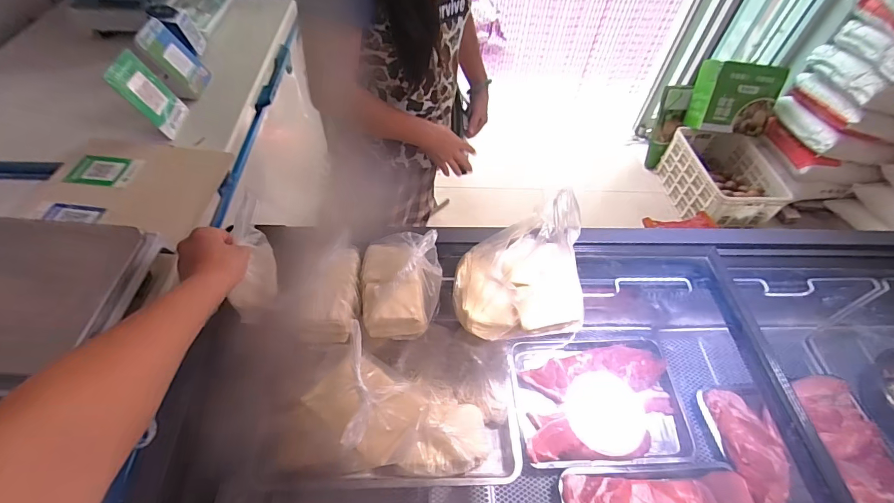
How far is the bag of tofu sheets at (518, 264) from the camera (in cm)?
64.6
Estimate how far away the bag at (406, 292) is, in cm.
70.5
